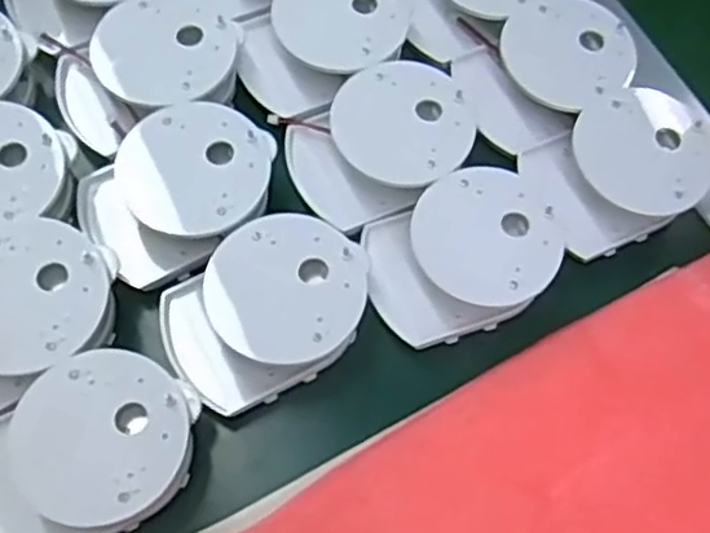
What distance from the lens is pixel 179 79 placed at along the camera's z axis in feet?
1.23

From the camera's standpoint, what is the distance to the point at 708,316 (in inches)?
13.80

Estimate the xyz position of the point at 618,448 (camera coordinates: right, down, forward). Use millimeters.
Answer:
(107, 73, 332)

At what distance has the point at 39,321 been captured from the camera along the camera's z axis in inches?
12.66

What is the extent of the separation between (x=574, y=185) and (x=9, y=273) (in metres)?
0.24

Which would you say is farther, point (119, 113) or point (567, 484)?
point (119, 113)

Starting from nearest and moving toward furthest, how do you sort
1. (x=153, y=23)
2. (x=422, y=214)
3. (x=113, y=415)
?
(x=113, y=415) < (x=422, y=214) < (x=153, y=23)

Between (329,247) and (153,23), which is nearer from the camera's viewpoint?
(329,247)

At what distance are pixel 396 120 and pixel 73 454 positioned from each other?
187 millimetres

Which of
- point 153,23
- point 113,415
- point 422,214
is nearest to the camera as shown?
point 113,415

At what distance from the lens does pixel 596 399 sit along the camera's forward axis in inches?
13.34

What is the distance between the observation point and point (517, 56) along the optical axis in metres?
0.38

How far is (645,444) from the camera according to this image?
0.33 meters

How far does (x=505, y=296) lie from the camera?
1.095ft

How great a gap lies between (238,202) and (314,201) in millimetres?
41

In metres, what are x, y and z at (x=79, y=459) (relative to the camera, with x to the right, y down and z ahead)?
(-0.098, 0.069, 0.301)

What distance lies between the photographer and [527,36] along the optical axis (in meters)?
0.39

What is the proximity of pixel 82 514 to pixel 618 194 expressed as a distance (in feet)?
0.81

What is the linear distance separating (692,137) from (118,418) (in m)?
0.27

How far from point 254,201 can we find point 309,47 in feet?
0.28

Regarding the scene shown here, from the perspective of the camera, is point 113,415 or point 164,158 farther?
point 164,158

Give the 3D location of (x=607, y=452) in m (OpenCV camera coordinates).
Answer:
(0.102, 0.075, 0.331)

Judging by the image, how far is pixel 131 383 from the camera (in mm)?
313
